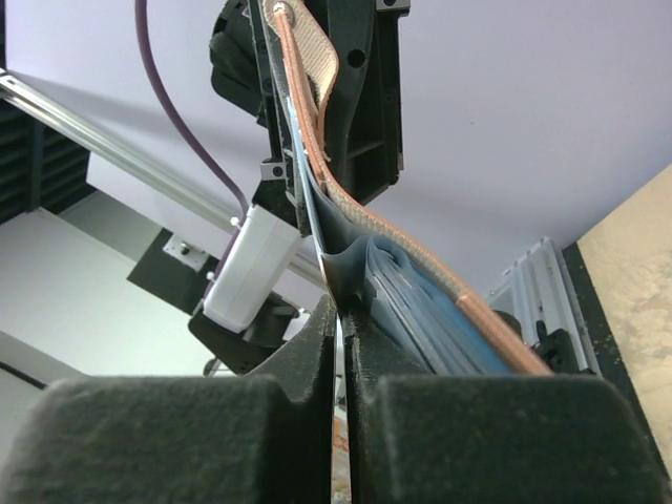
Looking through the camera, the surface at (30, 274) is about 279.1 cm away.
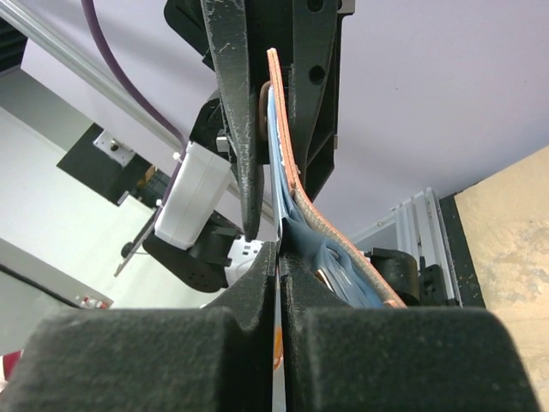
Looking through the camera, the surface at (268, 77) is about 17.2 cm away.
